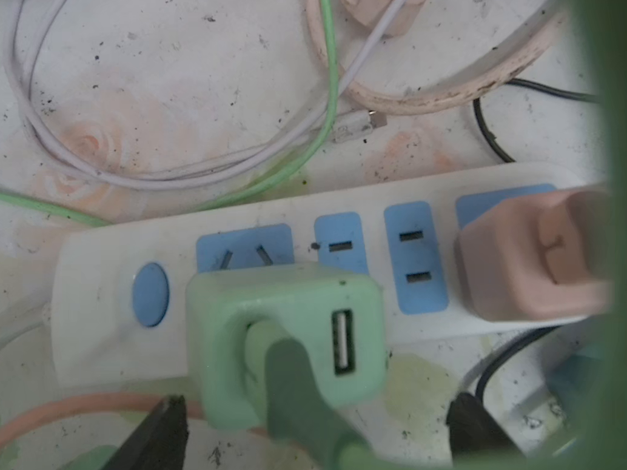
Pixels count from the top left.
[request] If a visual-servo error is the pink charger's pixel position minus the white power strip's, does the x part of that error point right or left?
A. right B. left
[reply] A
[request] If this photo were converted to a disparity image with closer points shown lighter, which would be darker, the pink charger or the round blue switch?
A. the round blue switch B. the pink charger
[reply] A
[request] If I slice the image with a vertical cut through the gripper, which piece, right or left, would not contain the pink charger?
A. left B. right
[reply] A
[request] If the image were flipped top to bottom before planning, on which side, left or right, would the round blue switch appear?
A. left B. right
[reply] A
